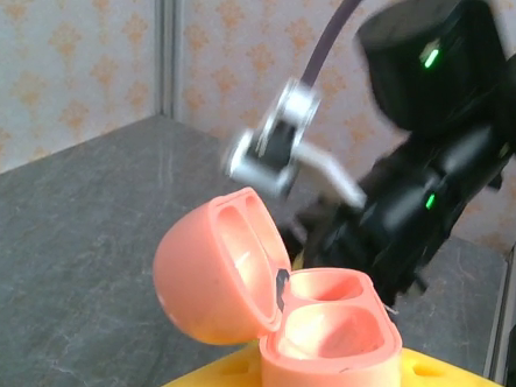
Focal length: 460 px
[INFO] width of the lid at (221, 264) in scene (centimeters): 2
